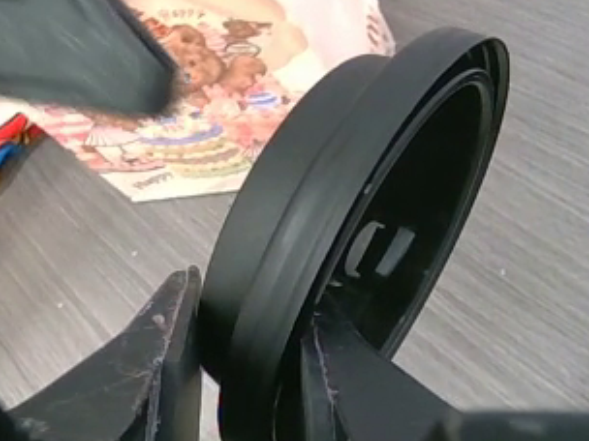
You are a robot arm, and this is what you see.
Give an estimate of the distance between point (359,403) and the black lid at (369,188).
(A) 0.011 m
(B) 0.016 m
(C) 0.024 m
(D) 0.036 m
(D) 0.036 m
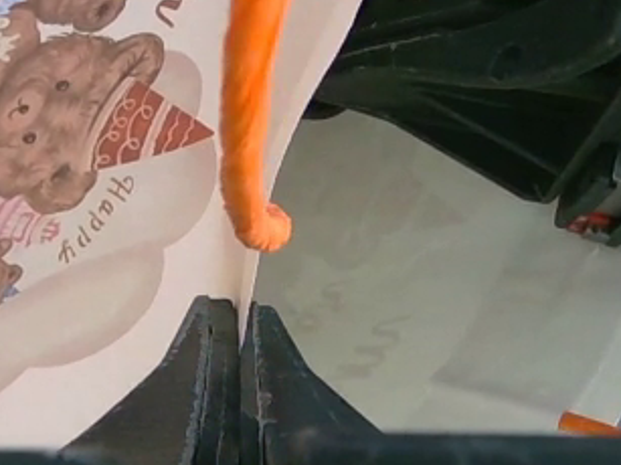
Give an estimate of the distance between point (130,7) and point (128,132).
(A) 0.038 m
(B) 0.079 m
(A) 0.038 m
